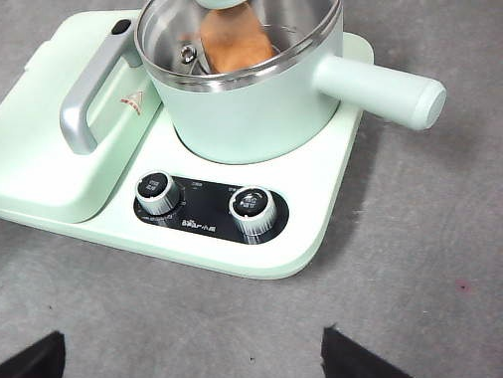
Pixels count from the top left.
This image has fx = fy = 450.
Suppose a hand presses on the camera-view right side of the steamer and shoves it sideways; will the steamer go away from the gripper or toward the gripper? Toward the gripper.
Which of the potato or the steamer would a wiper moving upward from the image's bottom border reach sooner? The steamer.
